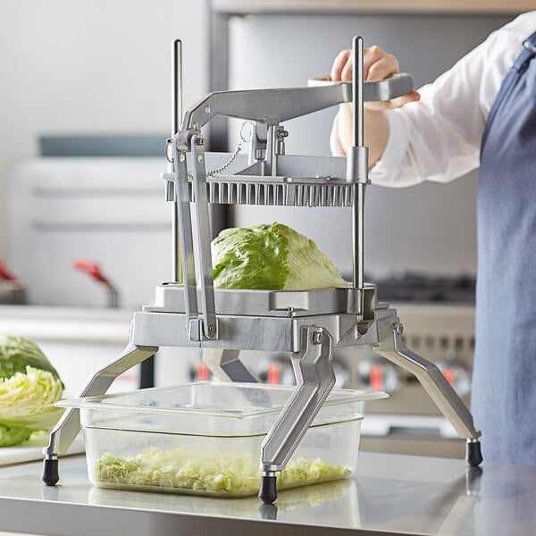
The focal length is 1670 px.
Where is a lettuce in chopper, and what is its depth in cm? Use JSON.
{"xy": [271, 260], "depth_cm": 190.7}
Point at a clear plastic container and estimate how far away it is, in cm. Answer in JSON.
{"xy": [213, 439], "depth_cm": 185.1}
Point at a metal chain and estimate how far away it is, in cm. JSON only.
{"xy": [223, 166], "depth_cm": 195.4}
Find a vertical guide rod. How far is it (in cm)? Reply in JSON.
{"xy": [357, 142], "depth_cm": 190.2}
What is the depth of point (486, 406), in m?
2.713
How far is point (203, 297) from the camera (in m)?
1.843
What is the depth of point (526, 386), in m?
2.623
